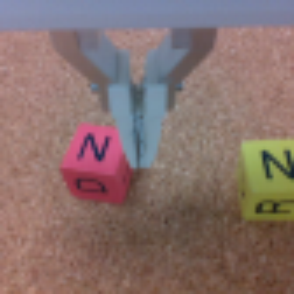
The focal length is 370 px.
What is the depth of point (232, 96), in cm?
28.9
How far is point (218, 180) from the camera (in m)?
0.244
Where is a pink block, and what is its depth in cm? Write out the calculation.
Position in the image: (96, 162)
Edge pixels: (91, 199), (103, 126)
Size in pixels = sqrt((103 - 91)^2 + (199 - 126)^2) = 74 px
Actual size: about 4.6 cm
Depth = focal length * actual size / size in pixels = 370 * 4.6 / 74 = 23.0 cm
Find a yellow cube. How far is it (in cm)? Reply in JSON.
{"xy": [267, 180], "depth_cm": 20.0}
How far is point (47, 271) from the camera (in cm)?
21.4
